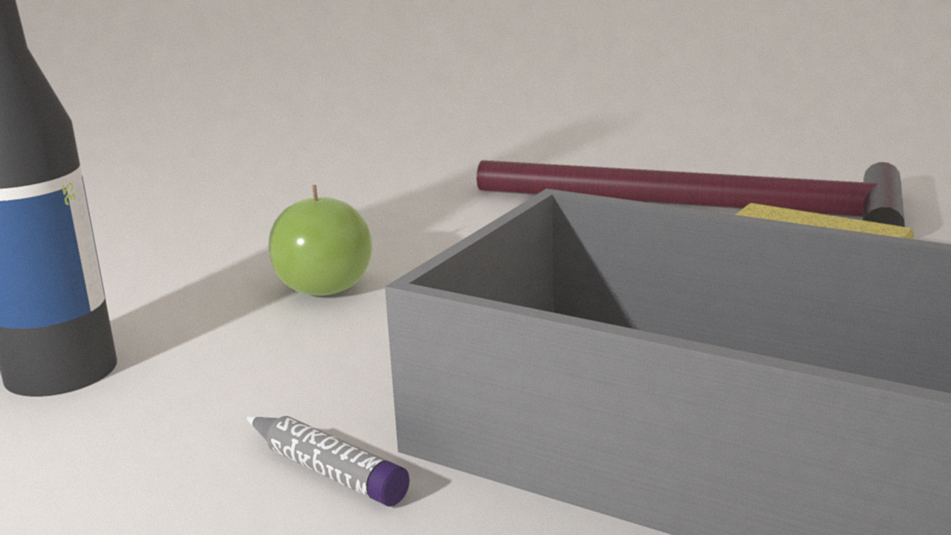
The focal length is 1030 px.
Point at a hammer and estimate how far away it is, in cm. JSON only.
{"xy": [708, 188], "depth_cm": 77.4}
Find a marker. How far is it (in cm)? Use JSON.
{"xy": [334, 458], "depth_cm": 45.2}
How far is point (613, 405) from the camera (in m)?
0.41
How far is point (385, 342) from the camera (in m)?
0.59
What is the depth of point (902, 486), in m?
0.36
